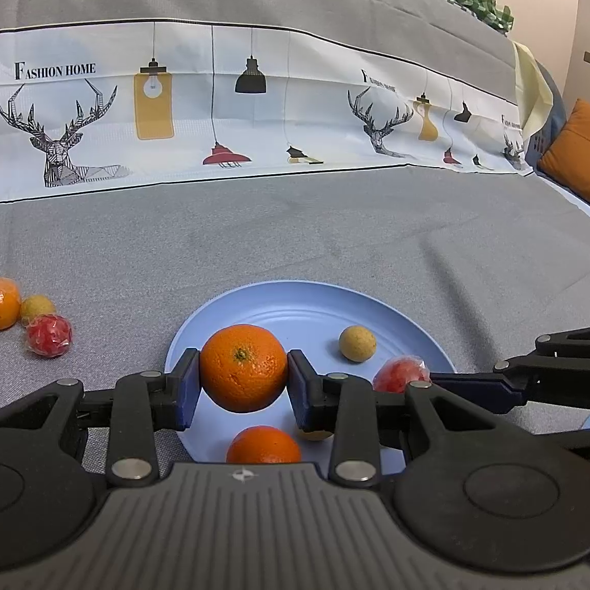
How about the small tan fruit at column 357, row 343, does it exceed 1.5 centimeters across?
yes
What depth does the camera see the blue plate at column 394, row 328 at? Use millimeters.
Its depth is about 287 millimeters.
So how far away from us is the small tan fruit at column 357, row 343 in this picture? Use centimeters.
It's roughly 26.4 centimeters from the lens.
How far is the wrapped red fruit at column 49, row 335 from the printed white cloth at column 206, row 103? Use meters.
0.484 meters
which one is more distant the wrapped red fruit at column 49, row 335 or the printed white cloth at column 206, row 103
Probably the printed white cloth.
